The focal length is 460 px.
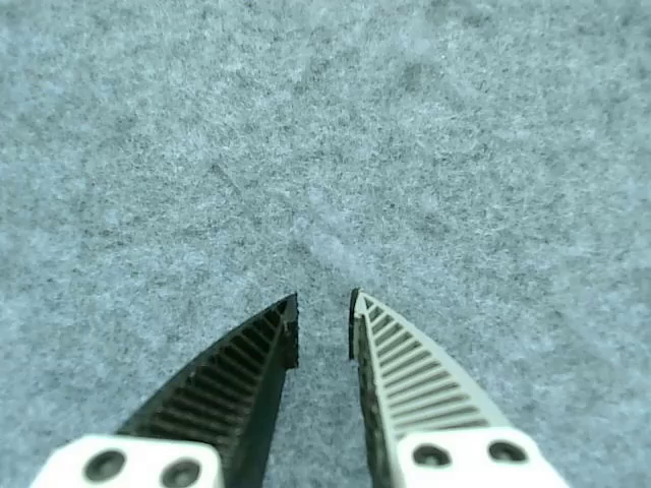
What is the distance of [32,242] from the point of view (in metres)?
0.131

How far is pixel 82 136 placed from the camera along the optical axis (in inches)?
5.19

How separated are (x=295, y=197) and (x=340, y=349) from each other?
0.045m

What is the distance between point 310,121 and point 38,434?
0.125 meters

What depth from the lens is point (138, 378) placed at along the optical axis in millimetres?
141

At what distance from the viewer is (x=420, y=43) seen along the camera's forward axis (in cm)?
13.0

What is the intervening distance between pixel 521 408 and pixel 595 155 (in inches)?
2.85

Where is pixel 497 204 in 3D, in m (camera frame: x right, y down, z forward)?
(0.048, -0.011, 0.127)

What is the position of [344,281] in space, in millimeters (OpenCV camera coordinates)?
(5, 10, 127)

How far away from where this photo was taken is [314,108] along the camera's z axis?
0.131 meters

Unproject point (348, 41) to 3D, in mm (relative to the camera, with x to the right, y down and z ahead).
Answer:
(6, -58, 131)

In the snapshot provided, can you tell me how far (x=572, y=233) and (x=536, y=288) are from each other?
1.8 centimetres

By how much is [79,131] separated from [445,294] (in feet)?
0.371

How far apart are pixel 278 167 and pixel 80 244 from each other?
6.0cm

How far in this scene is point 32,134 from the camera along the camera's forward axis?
5.21 inches

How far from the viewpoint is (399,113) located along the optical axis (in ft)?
0.425

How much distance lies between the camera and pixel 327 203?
5.05 inches

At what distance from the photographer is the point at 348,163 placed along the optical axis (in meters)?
0.129
